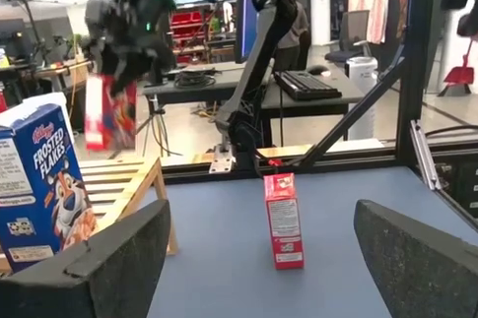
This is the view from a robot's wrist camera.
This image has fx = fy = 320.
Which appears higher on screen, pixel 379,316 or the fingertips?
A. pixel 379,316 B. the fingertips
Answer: B
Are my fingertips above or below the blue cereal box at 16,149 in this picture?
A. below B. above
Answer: A
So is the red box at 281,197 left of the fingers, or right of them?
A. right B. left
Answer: A
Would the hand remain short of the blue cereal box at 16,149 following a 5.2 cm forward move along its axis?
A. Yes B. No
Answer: A
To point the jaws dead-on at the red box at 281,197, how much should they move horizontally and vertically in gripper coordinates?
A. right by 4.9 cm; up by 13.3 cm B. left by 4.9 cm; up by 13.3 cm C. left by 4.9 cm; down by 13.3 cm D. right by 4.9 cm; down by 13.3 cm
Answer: D
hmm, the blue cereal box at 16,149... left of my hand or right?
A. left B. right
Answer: A
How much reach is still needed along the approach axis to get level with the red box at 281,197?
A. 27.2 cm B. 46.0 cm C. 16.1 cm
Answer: A
